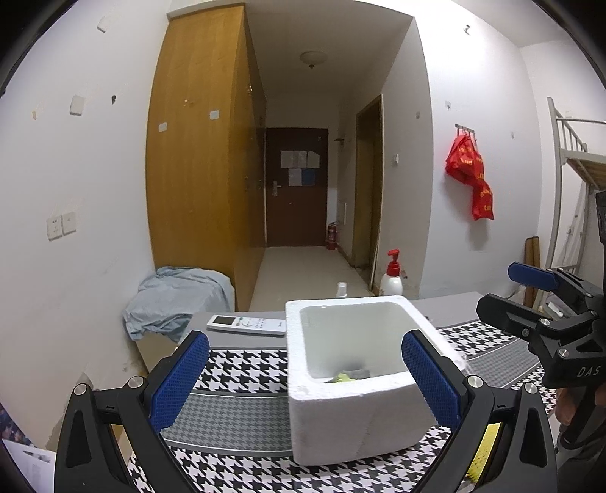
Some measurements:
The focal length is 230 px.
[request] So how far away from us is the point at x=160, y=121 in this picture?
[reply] 107.9 centimeters
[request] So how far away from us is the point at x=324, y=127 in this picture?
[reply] 345.1 centimeters
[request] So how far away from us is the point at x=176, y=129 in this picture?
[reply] 111.9 centimeters
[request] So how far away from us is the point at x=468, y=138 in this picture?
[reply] 111.9 centimeters
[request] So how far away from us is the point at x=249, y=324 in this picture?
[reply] 52.0 centimeters
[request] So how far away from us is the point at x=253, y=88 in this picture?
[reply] 184.5 centimeters
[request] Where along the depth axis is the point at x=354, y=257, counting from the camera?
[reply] 307.5 centimeters
